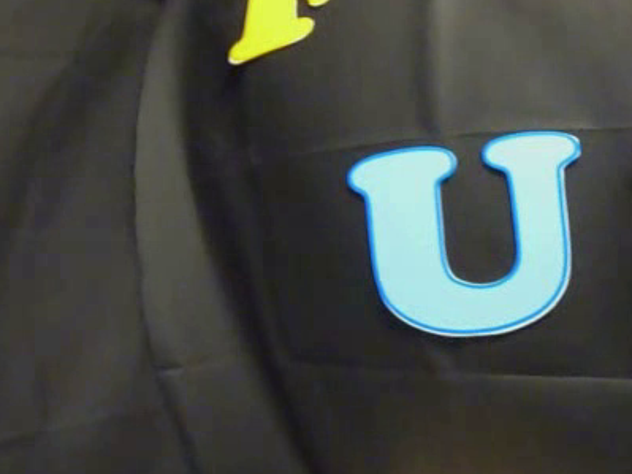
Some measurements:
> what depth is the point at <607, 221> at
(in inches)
22.3in
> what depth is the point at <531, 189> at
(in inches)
24.6in
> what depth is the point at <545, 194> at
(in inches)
24.1in
